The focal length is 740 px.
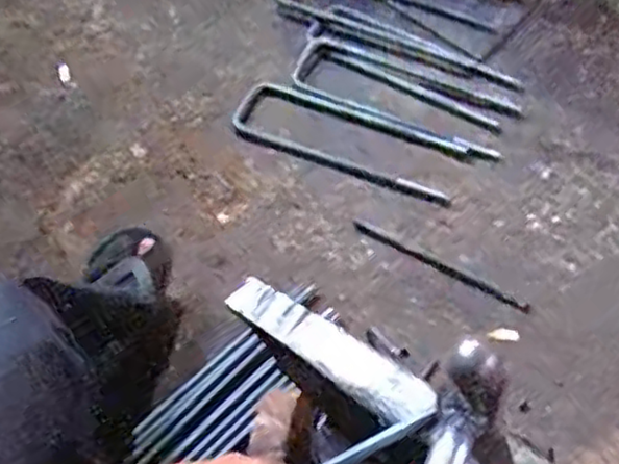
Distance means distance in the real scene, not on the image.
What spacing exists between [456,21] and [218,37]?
1.354ft

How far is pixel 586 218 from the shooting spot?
1089mm

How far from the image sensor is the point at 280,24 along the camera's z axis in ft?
4.323

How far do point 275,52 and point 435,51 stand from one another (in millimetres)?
271

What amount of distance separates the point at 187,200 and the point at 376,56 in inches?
16.01

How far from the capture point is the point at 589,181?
1.128m

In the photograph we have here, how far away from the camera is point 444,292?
1.012 metres

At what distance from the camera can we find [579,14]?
50.28 inches

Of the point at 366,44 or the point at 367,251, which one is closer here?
the point at 367,251

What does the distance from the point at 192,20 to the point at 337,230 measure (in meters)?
0.507

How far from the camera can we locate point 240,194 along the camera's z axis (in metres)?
1.133

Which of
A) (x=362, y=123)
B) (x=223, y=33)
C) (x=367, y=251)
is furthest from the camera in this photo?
(x=223, y=33)

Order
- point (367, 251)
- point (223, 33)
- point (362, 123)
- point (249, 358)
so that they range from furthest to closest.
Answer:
point (223, 33)
point (362, 123)
point (367, 251)
point (249, 358)

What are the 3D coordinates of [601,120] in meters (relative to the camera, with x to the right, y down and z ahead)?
(0.479, -0.184, 1.189)

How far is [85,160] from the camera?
119.2 cm

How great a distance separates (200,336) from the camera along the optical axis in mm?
978

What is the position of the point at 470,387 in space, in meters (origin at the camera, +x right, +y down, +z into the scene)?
(0.104, 0.100, 0.464)

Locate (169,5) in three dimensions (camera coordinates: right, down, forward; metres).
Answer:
(-0.248, -0.404, 1.372)

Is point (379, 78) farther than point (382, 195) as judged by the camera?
Yes

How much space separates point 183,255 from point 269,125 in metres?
0.259

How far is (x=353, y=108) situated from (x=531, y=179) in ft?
1.010

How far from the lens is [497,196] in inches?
43.78

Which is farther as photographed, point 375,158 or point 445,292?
point 375,158
